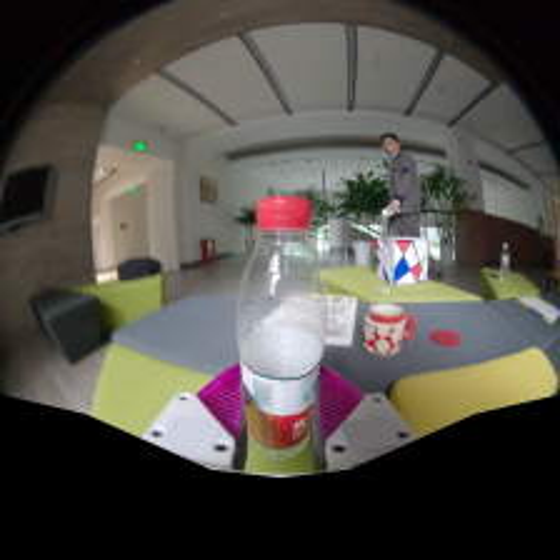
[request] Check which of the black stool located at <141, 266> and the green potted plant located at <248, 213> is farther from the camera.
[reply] The green potted plant
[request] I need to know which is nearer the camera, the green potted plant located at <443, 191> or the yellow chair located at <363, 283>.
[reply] The yellow chair
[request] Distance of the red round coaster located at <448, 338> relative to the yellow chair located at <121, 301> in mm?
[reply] About 1818 mm
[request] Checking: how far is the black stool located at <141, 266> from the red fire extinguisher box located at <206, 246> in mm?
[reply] About 3822 mm
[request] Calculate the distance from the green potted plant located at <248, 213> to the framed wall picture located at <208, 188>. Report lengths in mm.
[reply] About 1586 mm
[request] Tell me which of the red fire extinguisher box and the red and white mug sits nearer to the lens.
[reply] The red and white mug
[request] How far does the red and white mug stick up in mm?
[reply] About 88 mm
